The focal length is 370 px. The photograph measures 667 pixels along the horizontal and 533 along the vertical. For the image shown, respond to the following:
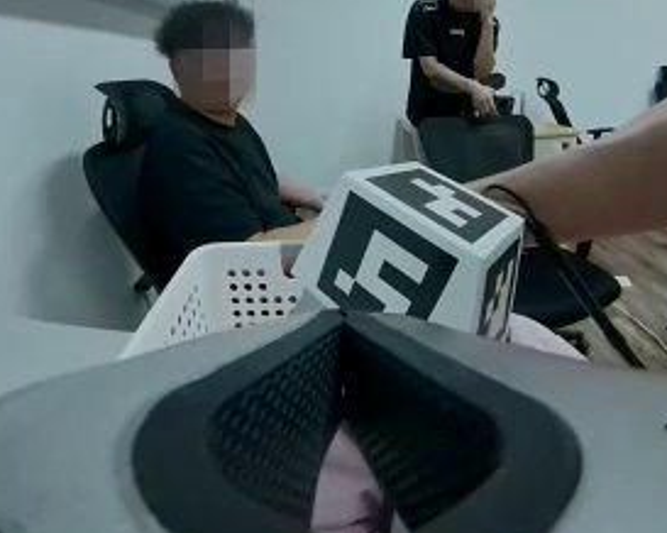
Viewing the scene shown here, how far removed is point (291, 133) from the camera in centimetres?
267.7

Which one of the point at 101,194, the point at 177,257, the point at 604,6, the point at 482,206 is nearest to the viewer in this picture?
the point at 482,206

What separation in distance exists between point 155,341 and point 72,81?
97.0cm

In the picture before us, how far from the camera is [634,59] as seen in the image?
237.9cm

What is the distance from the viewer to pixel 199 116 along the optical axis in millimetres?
812

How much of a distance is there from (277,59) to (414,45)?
1.314 meters

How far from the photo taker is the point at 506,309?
172mm

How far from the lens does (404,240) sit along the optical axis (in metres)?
0.139

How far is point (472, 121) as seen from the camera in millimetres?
1488

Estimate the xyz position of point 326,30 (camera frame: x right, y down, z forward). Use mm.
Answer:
(-65, -1694, 2283)

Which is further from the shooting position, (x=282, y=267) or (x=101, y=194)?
(x=101, y=194)

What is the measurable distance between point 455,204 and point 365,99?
8.863ft

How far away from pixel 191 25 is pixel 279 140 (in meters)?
2.092

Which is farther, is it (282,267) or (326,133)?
(326,133)

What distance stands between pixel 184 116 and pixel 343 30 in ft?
6.759

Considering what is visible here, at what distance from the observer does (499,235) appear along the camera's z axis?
13.5cm

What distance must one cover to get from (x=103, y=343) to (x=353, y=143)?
2.466 metres

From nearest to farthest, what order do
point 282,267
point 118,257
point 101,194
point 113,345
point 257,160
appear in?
point 282,267 < point 113,345 < point 101,194 < point 257,160 < point 118,257

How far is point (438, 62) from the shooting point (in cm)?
148.0

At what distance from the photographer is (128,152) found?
788 millimetres

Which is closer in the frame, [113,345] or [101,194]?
[113,345]

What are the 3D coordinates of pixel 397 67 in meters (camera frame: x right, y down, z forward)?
(0.486, -1.464, 2.429)

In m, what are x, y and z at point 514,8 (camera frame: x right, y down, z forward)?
(1.465, -1.923, 2.188)
